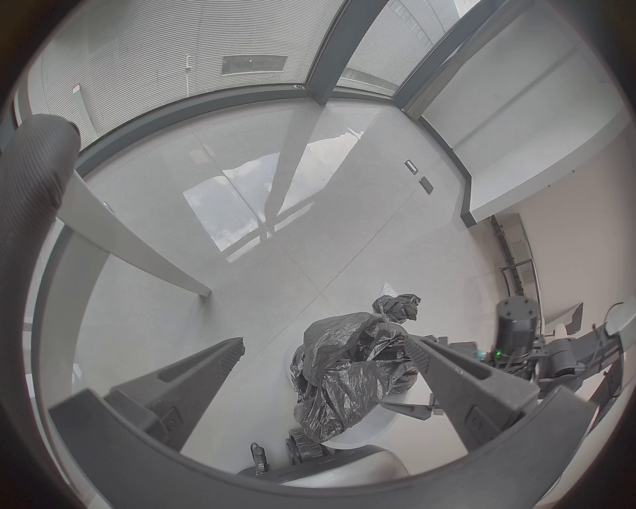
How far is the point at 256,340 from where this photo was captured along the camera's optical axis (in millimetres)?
400

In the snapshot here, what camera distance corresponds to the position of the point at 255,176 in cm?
54.0

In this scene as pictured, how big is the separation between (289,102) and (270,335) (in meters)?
1.129

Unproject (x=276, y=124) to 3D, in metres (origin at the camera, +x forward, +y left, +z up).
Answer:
(0.660, 0.189, 0.606)

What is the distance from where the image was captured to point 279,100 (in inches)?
28.75

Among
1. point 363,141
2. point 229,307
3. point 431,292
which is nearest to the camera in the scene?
point 229,307

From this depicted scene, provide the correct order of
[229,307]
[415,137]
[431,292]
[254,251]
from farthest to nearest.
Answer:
1. [415,137]
2. [431,292]
3. [254,251]
4. [229,307]

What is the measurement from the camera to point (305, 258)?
523mm

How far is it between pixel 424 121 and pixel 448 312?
238.3cm

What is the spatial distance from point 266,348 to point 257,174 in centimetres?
54.7

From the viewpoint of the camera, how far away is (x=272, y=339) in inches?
16.38

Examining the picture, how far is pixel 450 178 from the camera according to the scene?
1.410 meters

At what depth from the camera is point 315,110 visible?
2.681ft

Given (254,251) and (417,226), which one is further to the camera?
(417,226)

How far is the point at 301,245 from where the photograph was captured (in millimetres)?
531

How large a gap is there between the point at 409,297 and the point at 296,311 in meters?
0.327

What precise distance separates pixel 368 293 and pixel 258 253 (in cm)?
38.2

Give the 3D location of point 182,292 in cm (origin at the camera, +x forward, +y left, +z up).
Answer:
(35.9, 34.3, -9.3)

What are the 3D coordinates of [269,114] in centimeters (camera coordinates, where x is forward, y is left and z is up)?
(66.6, 23.5, 68.3)

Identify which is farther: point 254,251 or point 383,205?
point 383,205

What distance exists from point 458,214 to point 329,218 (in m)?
1.286

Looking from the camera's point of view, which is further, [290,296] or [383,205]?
[383,205]

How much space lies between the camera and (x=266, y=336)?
41.2 cm
